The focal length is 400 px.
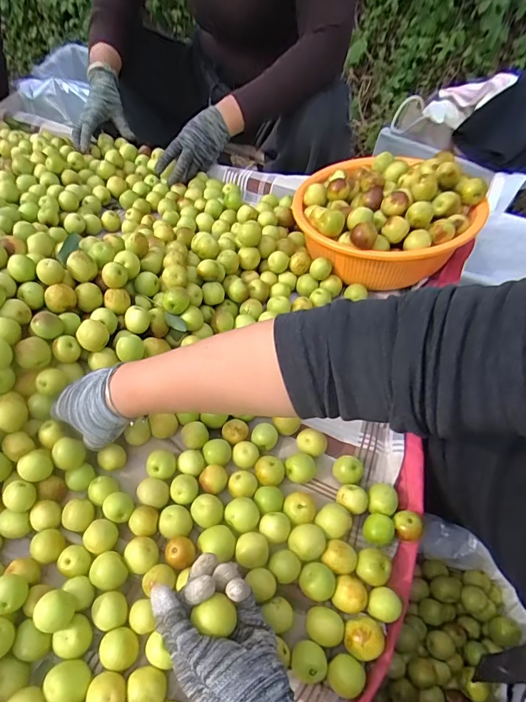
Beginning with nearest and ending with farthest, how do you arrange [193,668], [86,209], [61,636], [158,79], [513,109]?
[193,668], [61,636], [86,209], [158,79], [513,109]

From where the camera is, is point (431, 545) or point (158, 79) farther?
point (158, 79)

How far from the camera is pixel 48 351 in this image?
0.430m

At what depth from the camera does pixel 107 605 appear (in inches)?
12.37

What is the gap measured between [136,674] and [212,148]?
2.710ft

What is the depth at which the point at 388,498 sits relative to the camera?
417 millimetres

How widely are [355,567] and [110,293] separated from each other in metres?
0.410

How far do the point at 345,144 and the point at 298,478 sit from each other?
768 millimetres

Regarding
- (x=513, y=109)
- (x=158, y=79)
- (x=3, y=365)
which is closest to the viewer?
(x=3, y=365)

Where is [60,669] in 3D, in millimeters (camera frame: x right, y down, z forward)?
(-168, 265, 278)

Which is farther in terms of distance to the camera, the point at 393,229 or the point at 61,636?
the point at 393,229

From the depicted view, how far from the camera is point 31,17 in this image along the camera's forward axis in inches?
76.48

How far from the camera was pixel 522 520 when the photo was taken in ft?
1.387

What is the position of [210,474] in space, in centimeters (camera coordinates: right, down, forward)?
(-5.7, 13.5, 40.7)

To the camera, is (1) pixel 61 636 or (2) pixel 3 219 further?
(2) pixel 3 219

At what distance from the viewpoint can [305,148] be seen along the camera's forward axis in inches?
37.30

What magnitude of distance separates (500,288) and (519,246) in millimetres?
1056

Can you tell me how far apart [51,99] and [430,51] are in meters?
1.388

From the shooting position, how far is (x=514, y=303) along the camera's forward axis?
0.232m

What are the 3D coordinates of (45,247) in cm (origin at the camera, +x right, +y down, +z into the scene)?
(-27.9, -12.6, 50.3)

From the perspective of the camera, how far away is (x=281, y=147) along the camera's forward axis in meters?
0.953

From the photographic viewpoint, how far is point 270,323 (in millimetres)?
302

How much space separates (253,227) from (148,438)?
348 mm
